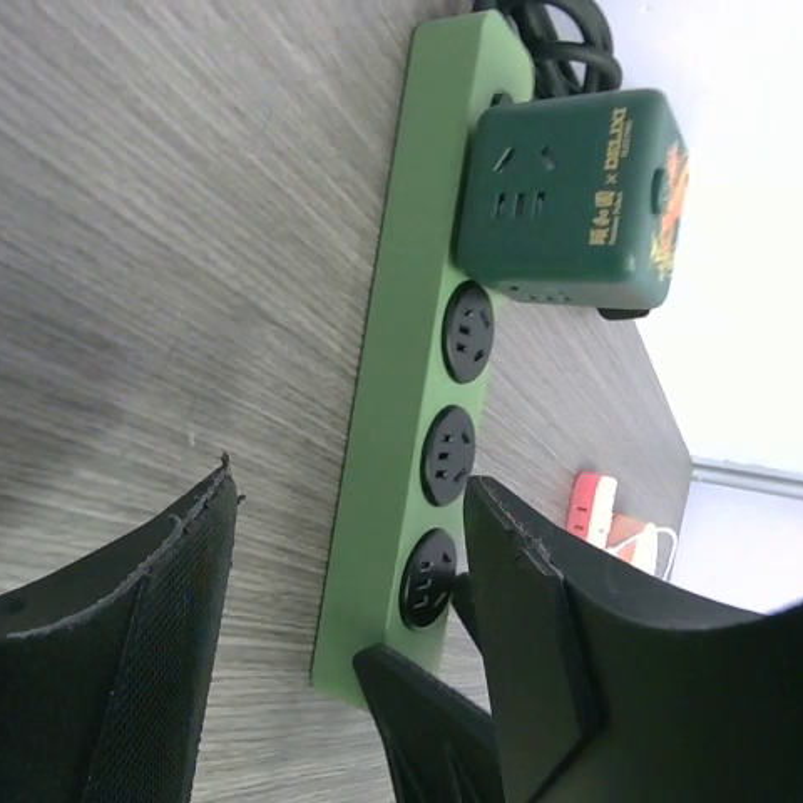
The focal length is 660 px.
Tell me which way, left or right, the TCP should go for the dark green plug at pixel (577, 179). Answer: Easy: right.
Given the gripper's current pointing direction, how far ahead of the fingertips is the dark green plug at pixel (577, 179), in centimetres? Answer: I'd say 9.3 centimetres.
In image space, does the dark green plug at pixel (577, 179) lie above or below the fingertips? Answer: In the photo, the dark green plug at pixel (577, 179) is above the fingertips.
